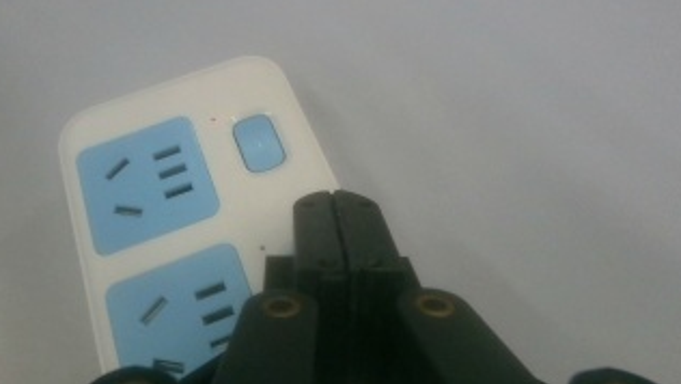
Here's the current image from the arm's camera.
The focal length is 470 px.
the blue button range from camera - 0.133 metres
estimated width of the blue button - 0.012 metres
